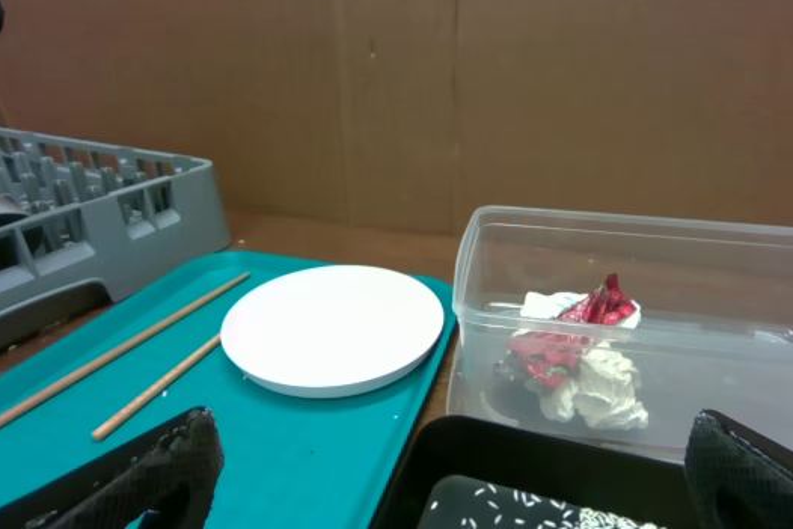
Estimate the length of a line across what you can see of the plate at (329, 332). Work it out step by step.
True size ≈ 17.8 cm
Opposite edges: (222, 331), (440, 331)
Apparent size = 440 - 222 = 218 px
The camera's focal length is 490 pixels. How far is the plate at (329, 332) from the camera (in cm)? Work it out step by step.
Depth = focal length * true size / apparent size = 490 * 17.8 / 218 = 40.0 cm
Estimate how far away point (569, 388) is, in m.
0.306
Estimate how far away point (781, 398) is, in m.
0.285
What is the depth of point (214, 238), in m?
0.588
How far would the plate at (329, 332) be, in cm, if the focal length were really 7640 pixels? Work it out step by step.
Depth = focal length * true size / apparent size = 7640 * 17.8 / 218 = 623.8 cm
